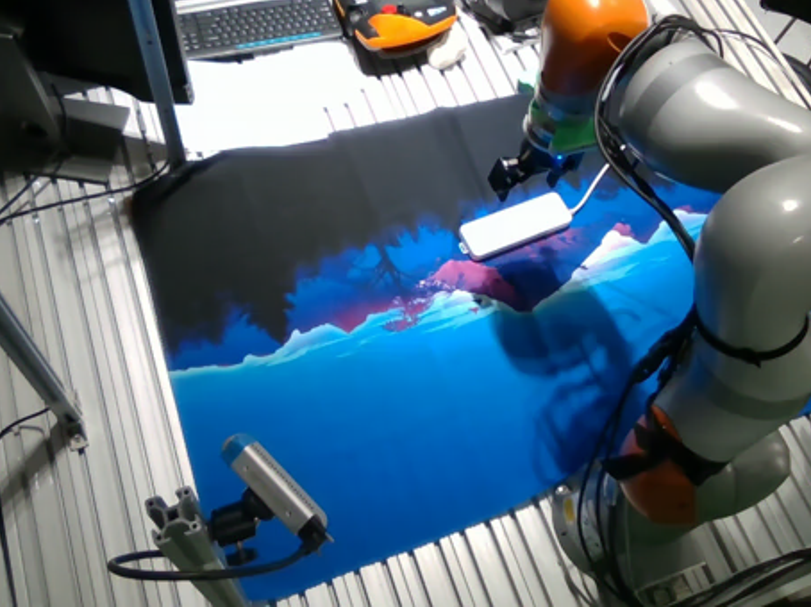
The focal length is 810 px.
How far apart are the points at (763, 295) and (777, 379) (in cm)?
13.9
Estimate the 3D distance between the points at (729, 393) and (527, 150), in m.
0.503
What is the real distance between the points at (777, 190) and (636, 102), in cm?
21.2
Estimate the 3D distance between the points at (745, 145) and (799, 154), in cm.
5.4
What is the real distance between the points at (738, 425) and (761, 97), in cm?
34.6
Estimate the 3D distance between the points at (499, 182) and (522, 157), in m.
0.054
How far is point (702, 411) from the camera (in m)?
0.894
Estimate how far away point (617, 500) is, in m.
1.006
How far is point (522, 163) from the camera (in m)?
1.240
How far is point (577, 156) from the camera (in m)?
1.274
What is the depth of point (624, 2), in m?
0.956
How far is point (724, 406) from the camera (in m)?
0.872
